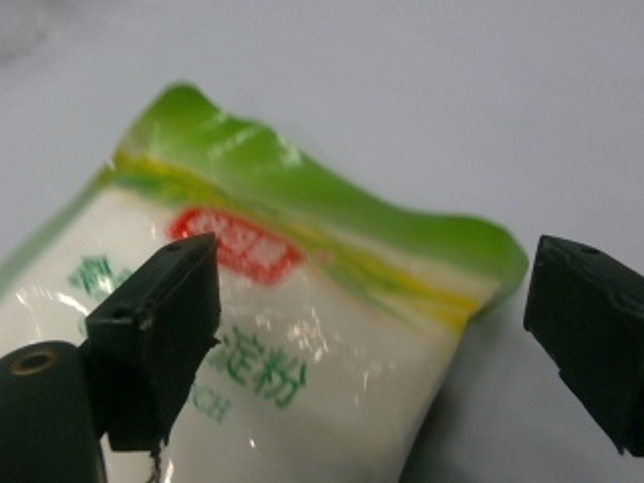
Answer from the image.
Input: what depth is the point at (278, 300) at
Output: 11 cm
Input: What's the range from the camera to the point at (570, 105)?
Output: 20 cm
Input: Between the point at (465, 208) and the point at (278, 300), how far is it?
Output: 9 cm
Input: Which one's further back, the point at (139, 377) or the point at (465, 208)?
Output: the point at (465, 208)
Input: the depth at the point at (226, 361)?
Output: 10 cm
